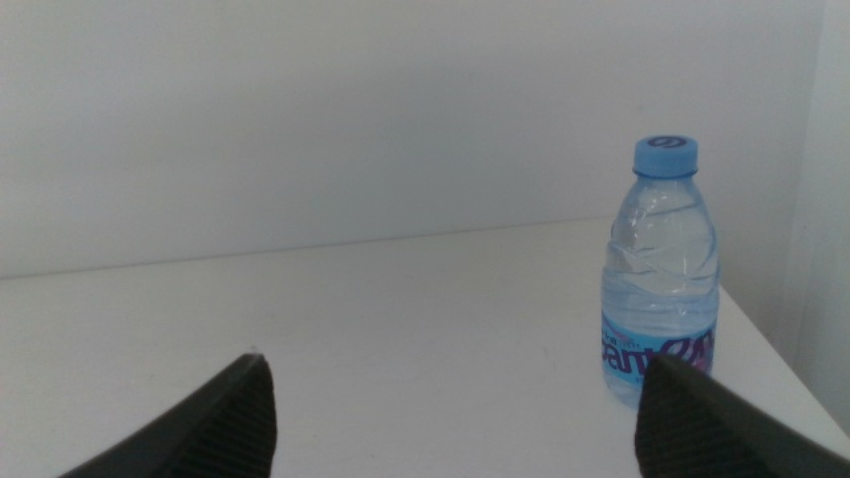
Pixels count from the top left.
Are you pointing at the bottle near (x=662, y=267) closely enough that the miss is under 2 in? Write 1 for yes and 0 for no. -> 0
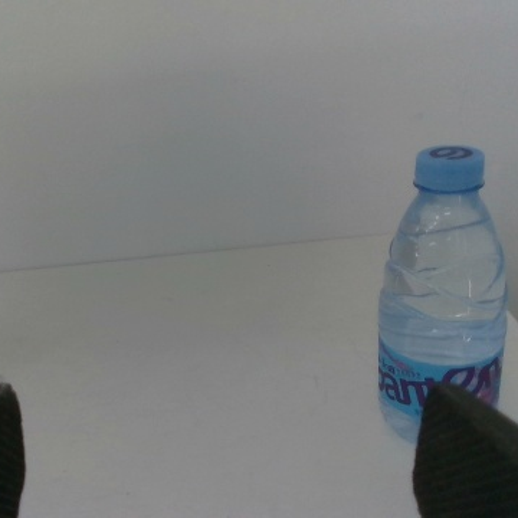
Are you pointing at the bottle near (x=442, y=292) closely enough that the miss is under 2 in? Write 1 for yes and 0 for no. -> 0
